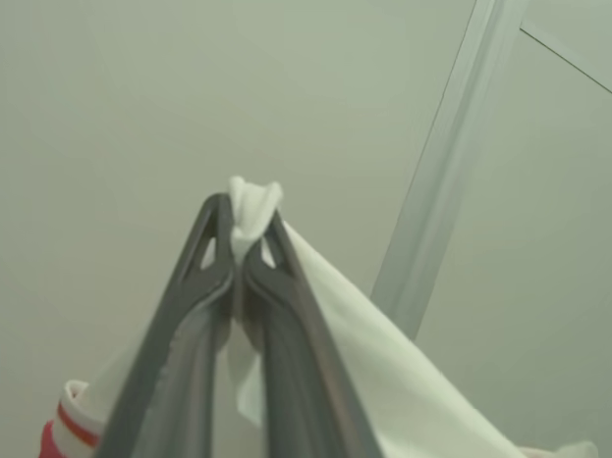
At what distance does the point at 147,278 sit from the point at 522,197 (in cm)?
46.5

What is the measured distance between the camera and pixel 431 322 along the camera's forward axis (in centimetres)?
60.0

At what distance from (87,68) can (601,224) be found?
670 millimetres

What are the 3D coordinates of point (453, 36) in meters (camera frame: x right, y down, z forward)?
(0.175, -0.231, 0.591)

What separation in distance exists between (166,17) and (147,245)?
222 millimetres

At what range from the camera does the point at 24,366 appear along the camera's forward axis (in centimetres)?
38.7

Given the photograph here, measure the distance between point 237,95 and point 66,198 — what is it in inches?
7.69

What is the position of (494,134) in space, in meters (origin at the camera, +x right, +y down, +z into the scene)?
(0.222, -0.114, 0.610)

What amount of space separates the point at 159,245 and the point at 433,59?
386 millimetres

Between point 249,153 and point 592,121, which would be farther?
point 592,121

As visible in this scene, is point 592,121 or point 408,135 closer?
point 408,135

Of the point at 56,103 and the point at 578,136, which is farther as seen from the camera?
the point at 578,136

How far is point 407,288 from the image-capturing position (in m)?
0.580

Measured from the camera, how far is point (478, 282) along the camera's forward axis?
62.6 cm

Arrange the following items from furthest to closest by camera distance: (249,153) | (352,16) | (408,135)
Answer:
1. (408,135)
2. (352,16)
3. (249,153)

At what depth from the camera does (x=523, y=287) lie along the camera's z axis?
2.158ft

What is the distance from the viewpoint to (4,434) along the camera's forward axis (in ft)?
1.248

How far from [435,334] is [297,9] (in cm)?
40.3

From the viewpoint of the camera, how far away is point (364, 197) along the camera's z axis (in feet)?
1.820

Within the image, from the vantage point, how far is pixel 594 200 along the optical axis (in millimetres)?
693

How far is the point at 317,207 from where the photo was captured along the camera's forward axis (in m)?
0.528

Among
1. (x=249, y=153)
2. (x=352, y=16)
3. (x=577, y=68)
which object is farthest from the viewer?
(x=577, y=68)

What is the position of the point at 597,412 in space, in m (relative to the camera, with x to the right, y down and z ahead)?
(0.388, 0.245, 0.733)
